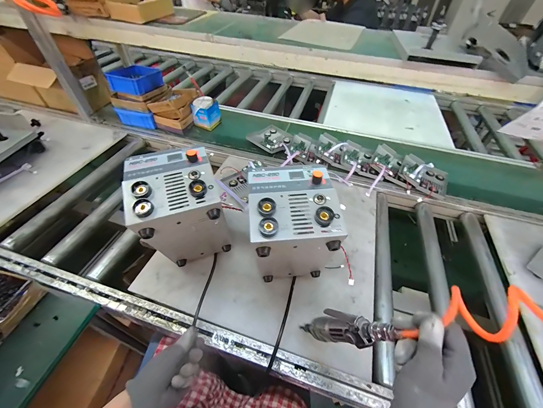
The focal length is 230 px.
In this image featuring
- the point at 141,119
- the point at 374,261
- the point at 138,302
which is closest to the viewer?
the point at 138,302

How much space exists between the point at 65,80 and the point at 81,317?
3.464 feet

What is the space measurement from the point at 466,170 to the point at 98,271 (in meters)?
1.372

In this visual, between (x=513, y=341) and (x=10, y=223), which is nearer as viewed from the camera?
(x=513, y=341)

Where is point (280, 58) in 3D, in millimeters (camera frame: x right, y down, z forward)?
(26, -418, 667)

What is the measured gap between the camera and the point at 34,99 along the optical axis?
1078 millimetres

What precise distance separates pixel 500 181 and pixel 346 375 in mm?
1003

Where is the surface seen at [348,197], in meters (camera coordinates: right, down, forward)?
(0.267, -0.023, 0.811)

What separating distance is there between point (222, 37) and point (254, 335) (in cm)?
82.2

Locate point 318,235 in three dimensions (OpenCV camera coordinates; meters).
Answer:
(0.075, 0.051, 0.373)

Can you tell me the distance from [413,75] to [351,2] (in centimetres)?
123.5

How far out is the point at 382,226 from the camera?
29.56 inches

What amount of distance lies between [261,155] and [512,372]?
930mm

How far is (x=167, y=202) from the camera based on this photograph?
1.328 ft

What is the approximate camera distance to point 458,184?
2.966 ft

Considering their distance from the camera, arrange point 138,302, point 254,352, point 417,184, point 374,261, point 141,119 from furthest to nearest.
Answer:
point 141,119
point 417,184
point 374,261
point 138,302
point 254,352

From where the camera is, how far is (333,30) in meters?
0.759

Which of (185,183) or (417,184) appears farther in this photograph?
(417,184)

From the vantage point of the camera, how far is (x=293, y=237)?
1.226 feet

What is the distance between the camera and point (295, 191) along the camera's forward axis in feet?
1.366

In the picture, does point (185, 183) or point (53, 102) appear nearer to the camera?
point (185, 183)

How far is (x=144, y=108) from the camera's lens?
3.347ft

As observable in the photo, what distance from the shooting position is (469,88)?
1.979 feet
